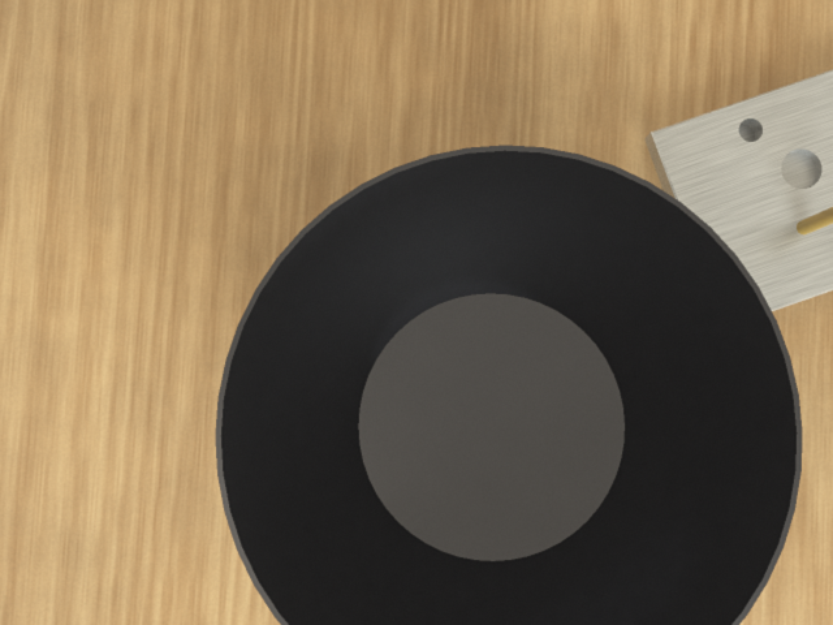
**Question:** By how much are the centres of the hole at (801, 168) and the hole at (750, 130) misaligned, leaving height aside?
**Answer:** 19 millimeters.

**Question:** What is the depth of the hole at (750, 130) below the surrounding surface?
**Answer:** 7 millimeters.

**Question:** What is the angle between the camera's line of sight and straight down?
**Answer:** 4 deg.

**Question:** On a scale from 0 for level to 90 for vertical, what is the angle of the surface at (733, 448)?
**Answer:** 66 deg.

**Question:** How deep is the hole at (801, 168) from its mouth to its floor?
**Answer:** 5 millimeters.

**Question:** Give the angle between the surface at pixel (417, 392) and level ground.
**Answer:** 0 deg.

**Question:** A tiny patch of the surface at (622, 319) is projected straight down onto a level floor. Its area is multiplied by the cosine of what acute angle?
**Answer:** 58 deg.

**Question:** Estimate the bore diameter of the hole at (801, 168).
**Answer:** 12 millimeters.

